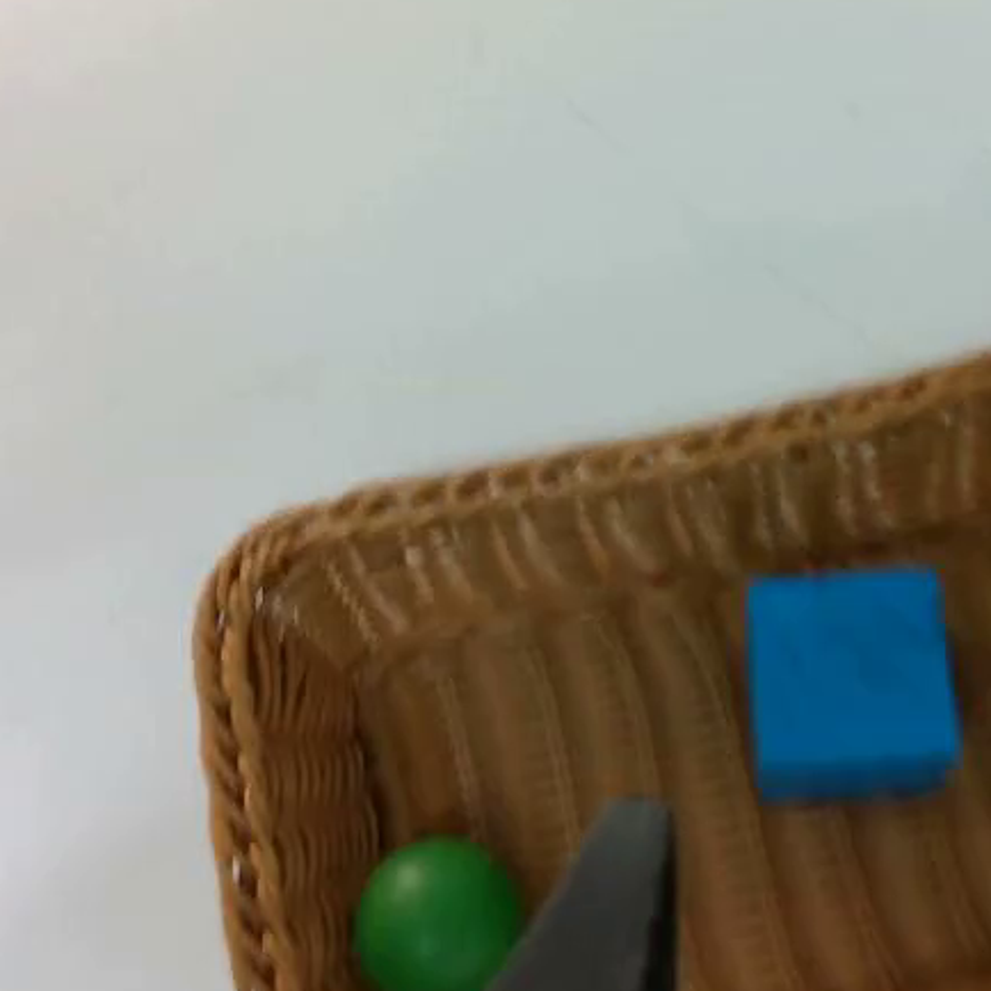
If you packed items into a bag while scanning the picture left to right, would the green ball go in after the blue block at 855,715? no
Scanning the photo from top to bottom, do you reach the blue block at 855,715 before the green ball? yes
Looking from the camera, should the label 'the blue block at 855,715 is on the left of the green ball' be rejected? yes
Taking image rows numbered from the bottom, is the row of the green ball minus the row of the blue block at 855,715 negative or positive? negative
